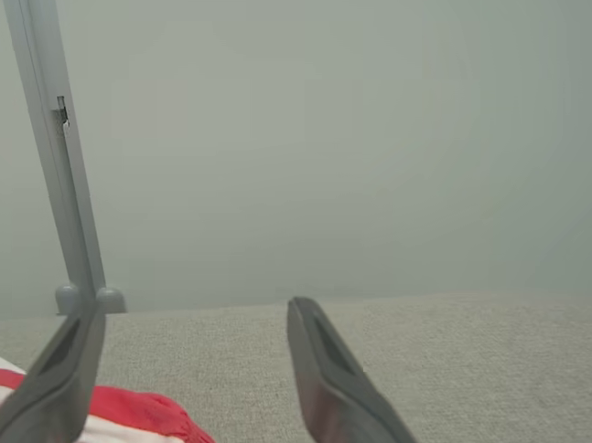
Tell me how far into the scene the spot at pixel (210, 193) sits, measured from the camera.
About 0.590 m.
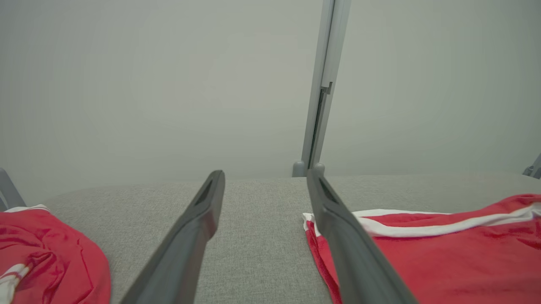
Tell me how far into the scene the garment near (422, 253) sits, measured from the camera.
About 0.215 m.
